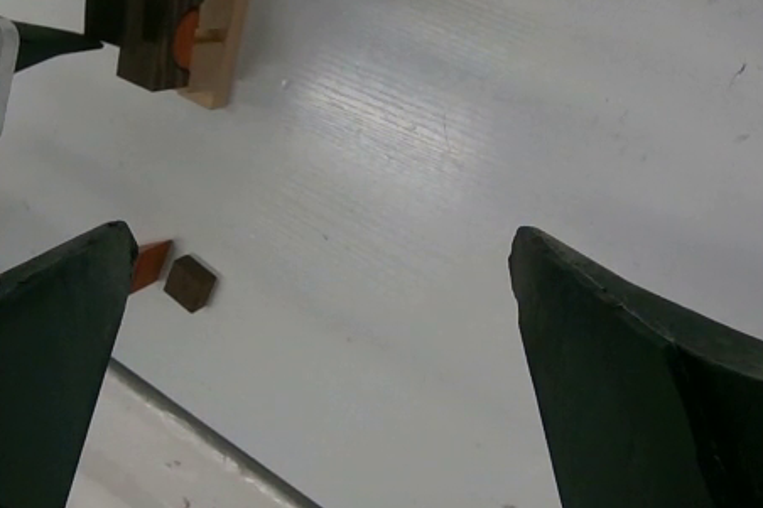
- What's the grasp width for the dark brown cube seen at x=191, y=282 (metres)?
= 0.033
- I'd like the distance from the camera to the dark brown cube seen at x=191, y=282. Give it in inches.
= 18.3
